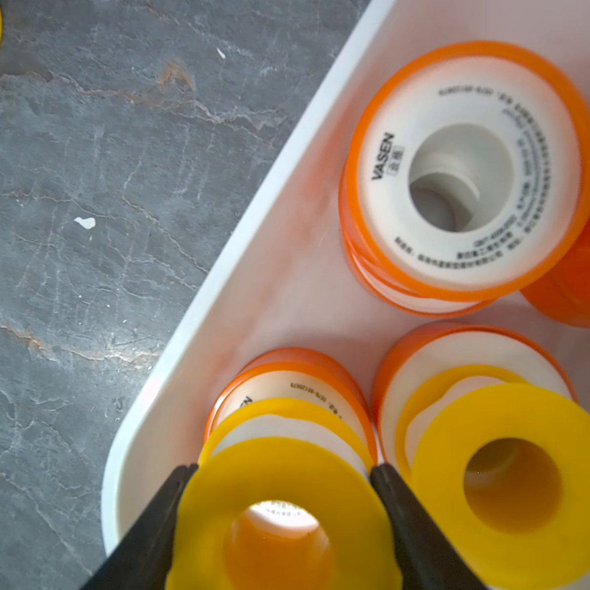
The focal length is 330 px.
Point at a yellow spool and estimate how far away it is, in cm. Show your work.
Pixel: (228, 556)
Edges: (183, 494), (376, 494)
Apparent size = 376 - 183 = 193 px
Physical size: about 4.4 cm
Depth = focal length * physical size / apparent size = 330 * 4.4 / 193 = 7.5 cm
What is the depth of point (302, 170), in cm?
9.9
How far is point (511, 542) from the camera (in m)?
0.097
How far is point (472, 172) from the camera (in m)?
0.114
